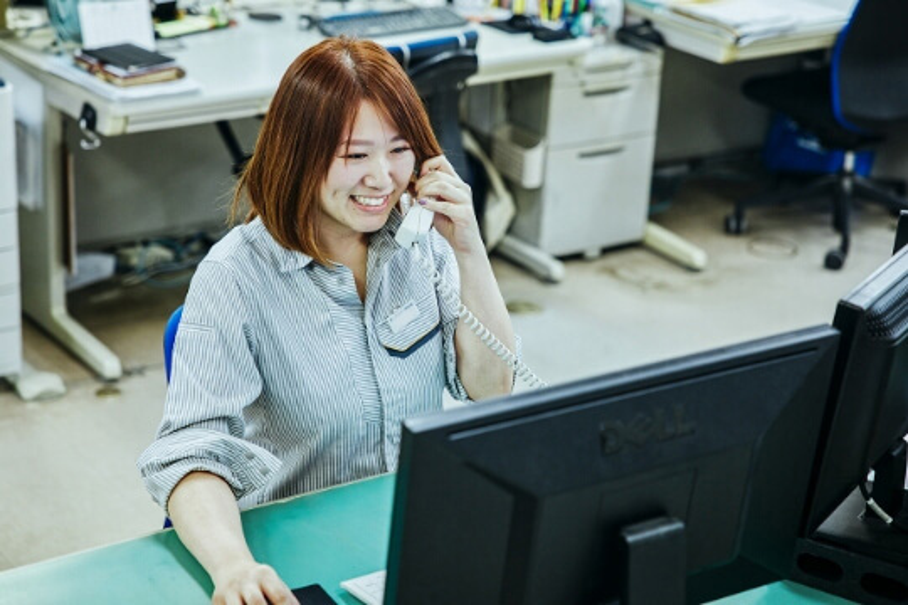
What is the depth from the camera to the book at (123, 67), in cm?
336.3
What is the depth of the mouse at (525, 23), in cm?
413.7
